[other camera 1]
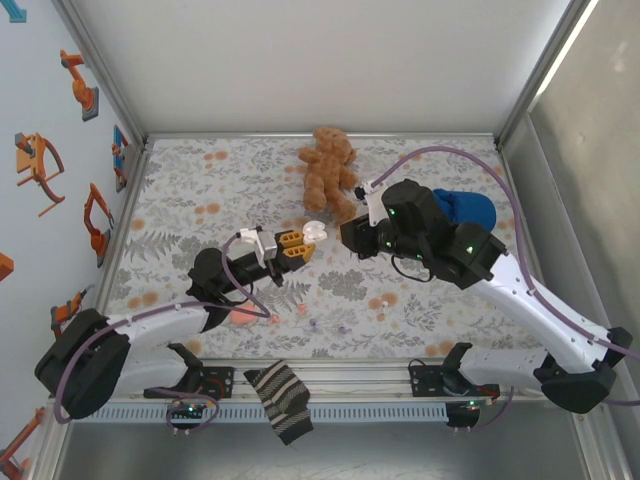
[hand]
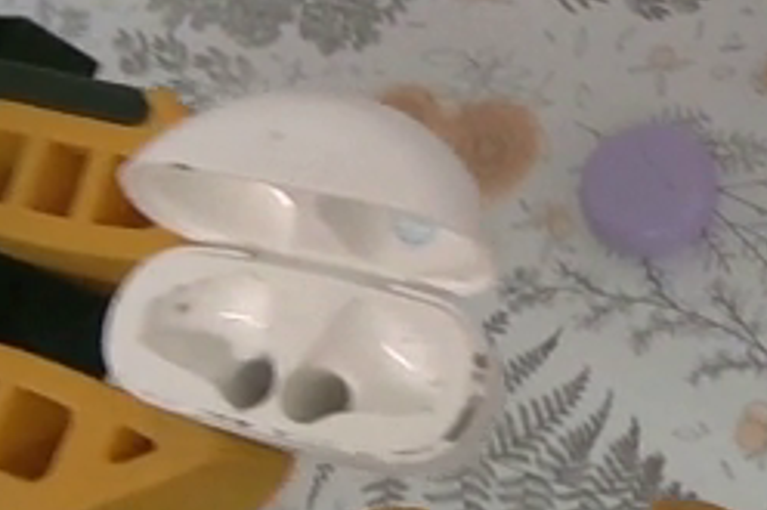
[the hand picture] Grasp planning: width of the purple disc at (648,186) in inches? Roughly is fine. Approx. 2 in.
